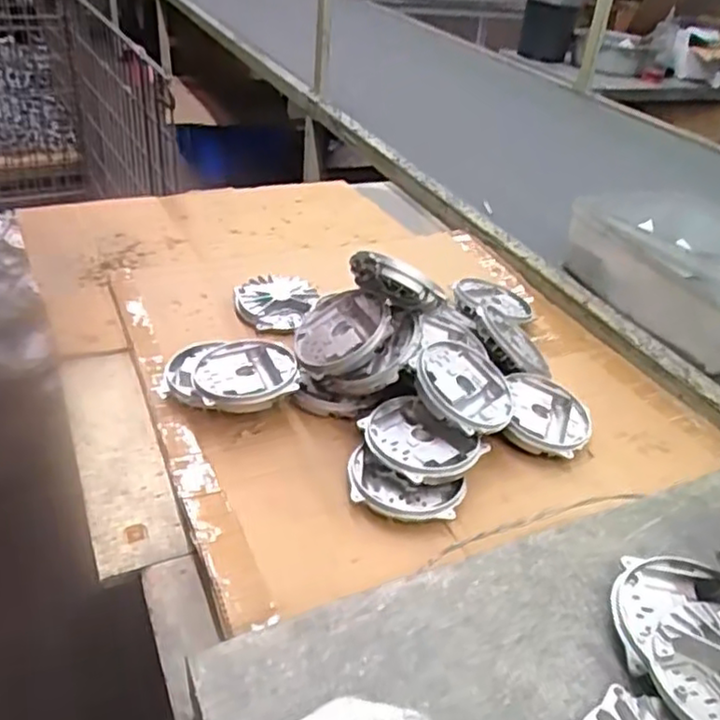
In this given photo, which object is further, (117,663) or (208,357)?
(117,663)

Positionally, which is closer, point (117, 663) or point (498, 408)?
point (498, 408)

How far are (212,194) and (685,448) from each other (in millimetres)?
853

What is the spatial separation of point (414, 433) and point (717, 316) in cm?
42.1

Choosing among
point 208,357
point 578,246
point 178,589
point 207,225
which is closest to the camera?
point 178,589

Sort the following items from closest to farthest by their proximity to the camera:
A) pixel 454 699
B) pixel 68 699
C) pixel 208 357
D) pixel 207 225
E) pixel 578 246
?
pixel 454 699
pixel 208 357
pixel 578 246
pixel 207 225
pixel 68 699

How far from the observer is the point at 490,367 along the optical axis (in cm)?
72.7

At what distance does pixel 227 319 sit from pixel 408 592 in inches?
19.14

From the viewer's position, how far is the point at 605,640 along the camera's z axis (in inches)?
18.15

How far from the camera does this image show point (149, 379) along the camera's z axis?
30.17 inches

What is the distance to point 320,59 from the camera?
1723mm

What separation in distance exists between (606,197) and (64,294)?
161.1cm

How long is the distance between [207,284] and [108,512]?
0.391 metres

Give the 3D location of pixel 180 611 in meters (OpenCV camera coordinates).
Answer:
(-0.140, 0.196, 0.533)

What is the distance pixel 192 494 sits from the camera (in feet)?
2.046

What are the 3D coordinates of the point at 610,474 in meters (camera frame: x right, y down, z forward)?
(0.258, 0.118, 0.704)

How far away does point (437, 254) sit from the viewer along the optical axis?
112.1cm

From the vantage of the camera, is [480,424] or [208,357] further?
[208,357]

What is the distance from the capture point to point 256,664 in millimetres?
428

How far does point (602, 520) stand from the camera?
0.554 m

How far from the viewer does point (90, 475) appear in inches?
25.75

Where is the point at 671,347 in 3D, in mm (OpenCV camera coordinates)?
(401, -16, 879)

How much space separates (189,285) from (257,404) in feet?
0.965
